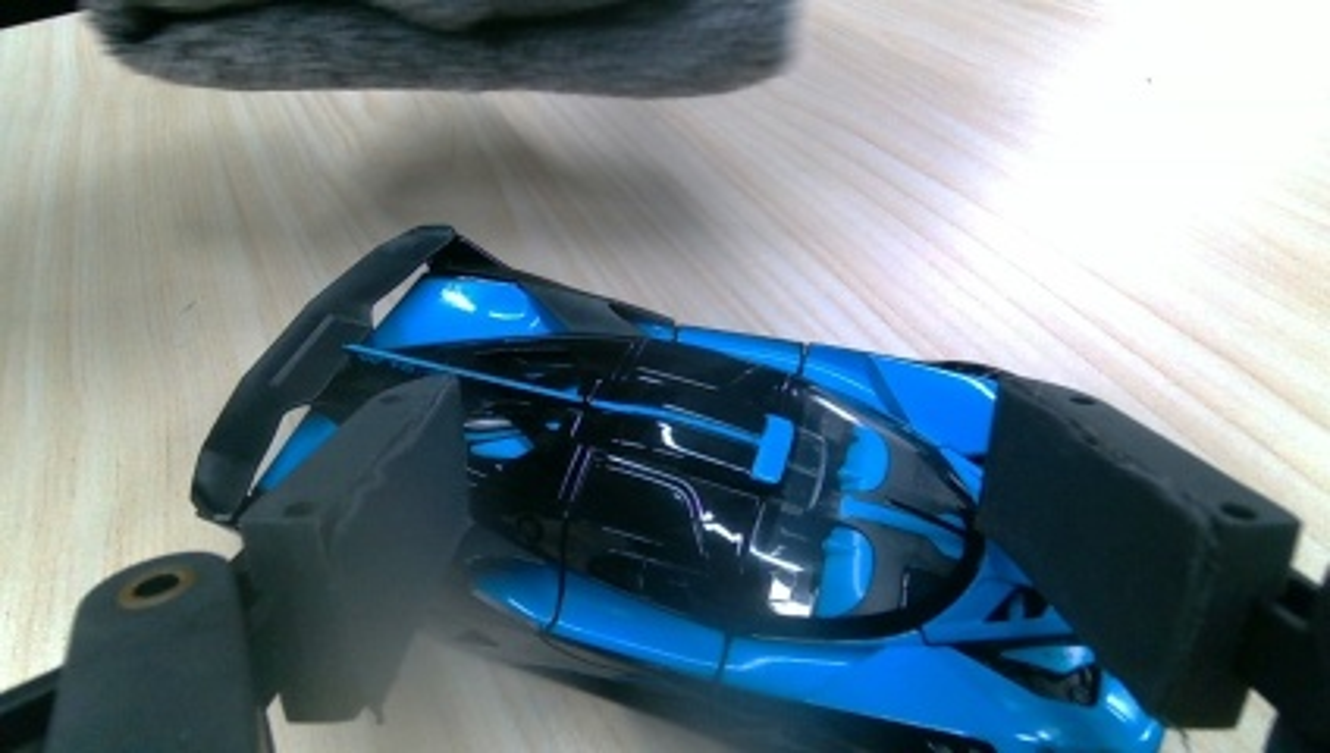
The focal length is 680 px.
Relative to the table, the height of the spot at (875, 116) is 0.0 centimeters.
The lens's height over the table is 11.5 centimeters.
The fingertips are 2.3 centimeters off the table.
